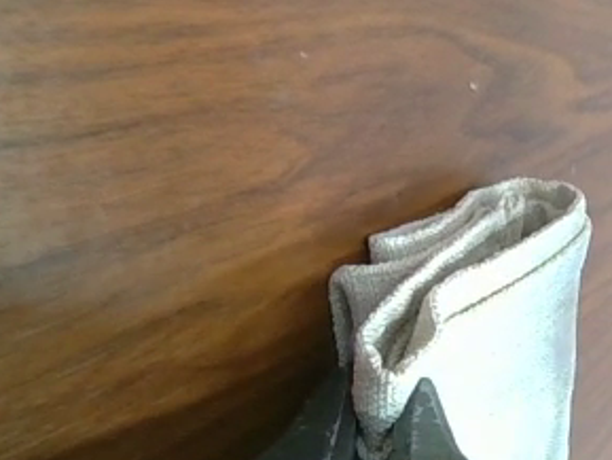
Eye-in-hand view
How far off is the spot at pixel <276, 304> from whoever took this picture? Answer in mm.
The depth is 135 mm.
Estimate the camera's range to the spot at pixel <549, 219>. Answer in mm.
171 mm or so.
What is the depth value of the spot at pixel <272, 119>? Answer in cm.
Roughly 12.8 cm.
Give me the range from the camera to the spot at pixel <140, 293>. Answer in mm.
Roughly 114 mm from the viewpoint.
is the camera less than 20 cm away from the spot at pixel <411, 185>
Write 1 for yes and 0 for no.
1
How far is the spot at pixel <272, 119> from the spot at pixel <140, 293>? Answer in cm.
Somewhere around 3.3 cm.
